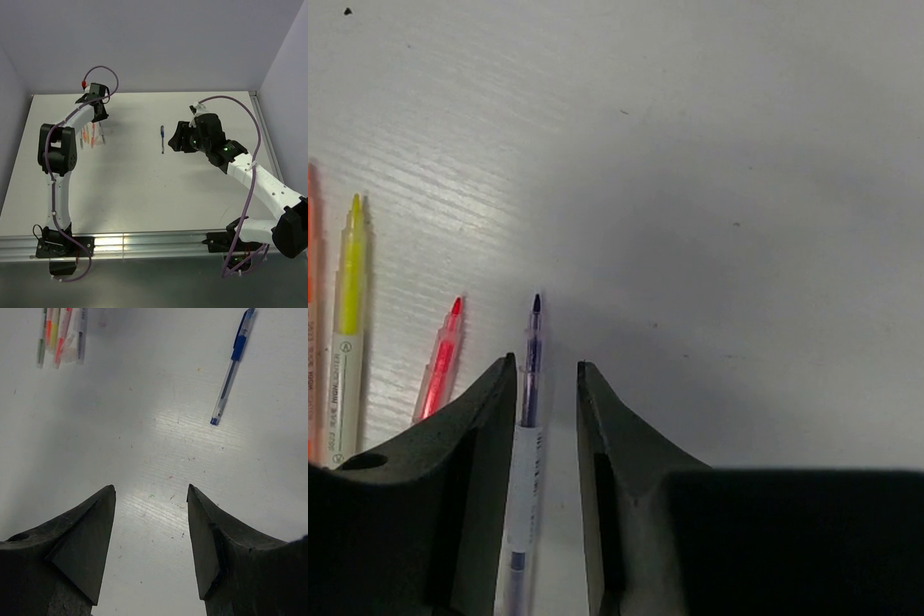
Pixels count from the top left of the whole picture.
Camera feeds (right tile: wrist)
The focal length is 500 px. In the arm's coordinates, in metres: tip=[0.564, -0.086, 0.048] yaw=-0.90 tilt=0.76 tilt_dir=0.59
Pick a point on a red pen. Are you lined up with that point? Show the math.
Red pen: at (441, 365)
Where the gripper would land, going straight down: (544, 351)
Error right in the image ~ -0.036 m
Error up in the image ~ -0.005 m
Image right, in the arm's axes = (cos(yaw), sin(yaw)) = (cos(-0.90), sin(-0.90)) = (0.622, -0.783)
Image up, in the arm's axes = (-sin(yaw), cos(yaw)) = (0.783, 0.622)
Move = error right * image right + error up * image up = -0.036 * (0.622, -0.783) + (-0.005) * (0.783, 0.622) = (-0.026, 0.025) m
Goal = tip + move = (0.564, -0.086) + (-0.026, 0.025) = (0.538, -0.061) m
Distance to move = sqrt((-0.026)**2 + 0.025**2) = 0.036 m
Lined up (within 0.02 m)? 0.036 >= 0.02, so no
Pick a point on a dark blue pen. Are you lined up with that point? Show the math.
Dark blue pen: at (529, 385)
Where the gripper would land, going straight down: (544, 351)
Error right in the image ~ -0.005 m
Error up in the image ~ -0.013 m
Image right, in the arm's axes = (cos(yaw), sin(yaw)) = (cos(-0.90), sin(-0.90)) = (0.622, -0.783)
Image up, in the arm's axes = (-sin(yaw), cos(yaw)) = (0.783, 0.622)
Move = error right * image right + error up * image up = -0.005 * (0.622, -0.783) + (-0.013) * (0.783, 0.622) = (-0.013, -0.004) m
Goal = tip + move = (0.564, -0.086) + (-0.013, -0.004) = (0.551, -0.090) m
Distance to move = sqrt((-0.013)**2 + (-0.004)**2) = 0.014 m
Lined up (within 0.02 m)? 0.014 < 0.02, so yes
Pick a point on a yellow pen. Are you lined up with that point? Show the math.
Yellow pen: at (349, 328)
Where the gripper would land, going straight down: (544, 351)
Error right in the image ~ -0.066 m
Error up in the image ~ 0.009 m
Image right, in the arm's axes = (cos(yaw), sin(yaw)) = (cos(-0.90), sin(-0.90)) = (0.622, -0.783)
Image up, in the arm's axes = (-sin(yaw), cos(yaw)) = (0.783, 0.622)
Move = error right * image right + error up * image up = -0.066 * (0.622, -0.783) + 0.009 * (0.783, 0.622) = (-0.034, 0.057) m
Goal = tip + move = (0.564, -0.086) + (-0.034, 0.057) = (0.530, -0.029) m
Distance to move = sqrt((-0.034)**2 + 0.057**2) = 0.066 m
Lined up (within 0.02 m)? 0.066 >= 0.02, so no
